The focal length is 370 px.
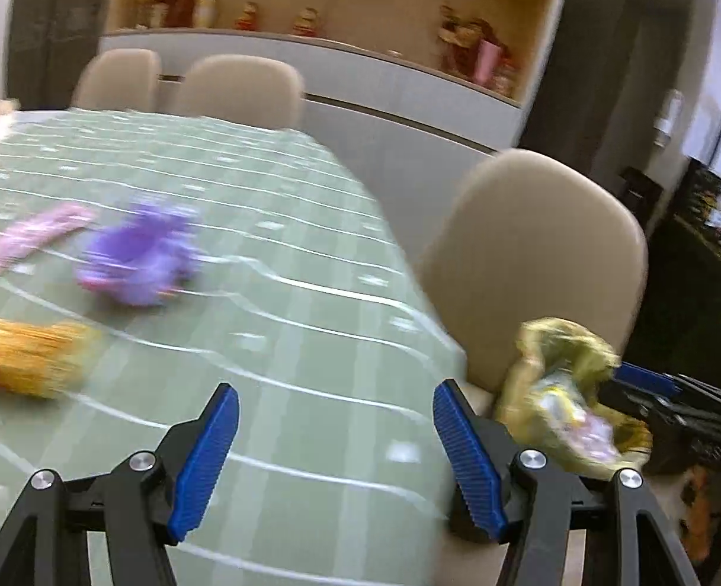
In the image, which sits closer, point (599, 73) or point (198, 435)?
point (198, 435)

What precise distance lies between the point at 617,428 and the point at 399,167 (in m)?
1.060

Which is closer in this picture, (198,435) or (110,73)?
(198,435)

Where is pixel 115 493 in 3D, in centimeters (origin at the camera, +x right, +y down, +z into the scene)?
(-5.1, 4.3, 5.6)

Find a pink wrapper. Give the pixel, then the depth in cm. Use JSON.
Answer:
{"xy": [36, 237], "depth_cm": 20.3}

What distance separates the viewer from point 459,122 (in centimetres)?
110.3

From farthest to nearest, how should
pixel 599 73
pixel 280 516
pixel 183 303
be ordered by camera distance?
pixel 599 73 → pixel 183 303 → pixel 280 516

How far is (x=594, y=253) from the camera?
53.3 cm

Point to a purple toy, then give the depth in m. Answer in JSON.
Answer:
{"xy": [140, 255], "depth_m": 0.188}

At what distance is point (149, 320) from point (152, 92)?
111.3 centimetres

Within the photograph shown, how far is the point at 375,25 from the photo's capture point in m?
1.137

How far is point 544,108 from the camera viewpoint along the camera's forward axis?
229.4 cm

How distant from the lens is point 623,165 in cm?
196.8

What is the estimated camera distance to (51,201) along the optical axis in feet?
0.848

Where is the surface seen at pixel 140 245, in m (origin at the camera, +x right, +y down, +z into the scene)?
(-0.137, -0.031, 0.196)

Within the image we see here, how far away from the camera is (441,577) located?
15.37 inches

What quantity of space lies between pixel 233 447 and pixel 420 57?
147.3 cm

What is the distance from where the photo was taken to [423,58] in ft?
3.936

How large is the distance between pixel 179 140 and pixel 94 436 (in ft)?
1.501

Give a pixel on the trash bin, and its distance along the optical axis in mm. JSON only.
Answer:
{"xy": [563, 391], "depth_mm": 376}
